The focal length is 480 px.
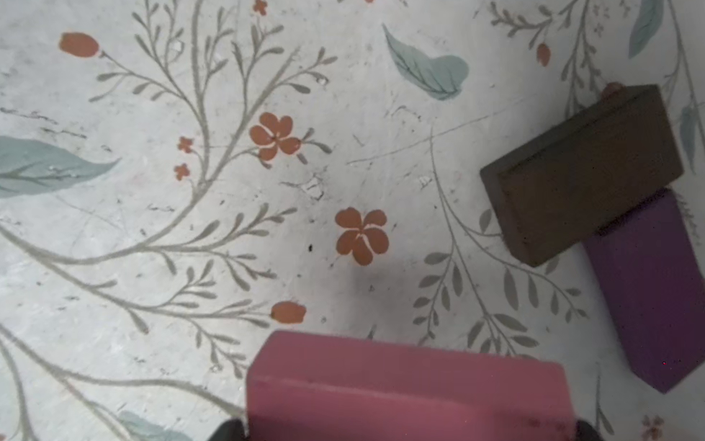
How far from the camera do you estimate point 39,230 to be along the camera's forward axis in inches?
5.09

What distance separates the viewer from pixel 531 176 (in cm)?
13.4

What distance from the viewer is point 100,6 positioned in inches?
4.77

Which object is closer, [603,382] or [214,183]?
[214,183]

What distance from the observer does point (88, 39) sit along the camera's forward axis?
0.122 metres

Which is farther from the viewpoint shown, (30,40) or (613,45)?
(613,45)

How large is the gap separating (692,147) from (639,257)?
4.8cm

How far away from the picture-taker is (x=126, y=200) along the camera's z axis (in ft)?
0.430

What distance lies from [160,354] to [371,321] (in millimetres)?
57

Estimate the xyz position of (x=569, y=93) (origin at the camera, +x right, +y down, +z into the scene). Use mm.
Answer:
(70, -38, 146)

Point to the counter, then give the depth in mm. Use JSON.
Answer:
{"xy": [37, 272], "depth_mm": 131}

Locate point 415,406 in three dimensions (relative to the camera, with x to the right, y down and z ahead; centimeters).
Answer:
(1.2, 3.1, 8.9)

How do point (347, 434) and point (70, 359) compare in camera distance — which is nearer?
point (347, 434)

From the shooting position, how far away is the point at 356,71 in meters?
0.134

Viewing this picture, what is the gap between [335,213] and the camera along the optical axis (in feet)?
0.462

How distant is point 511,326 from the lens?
15.8cm

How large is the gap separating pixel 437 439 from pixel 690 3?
6.18 inches

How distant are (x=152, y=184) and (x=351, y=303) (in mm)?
62
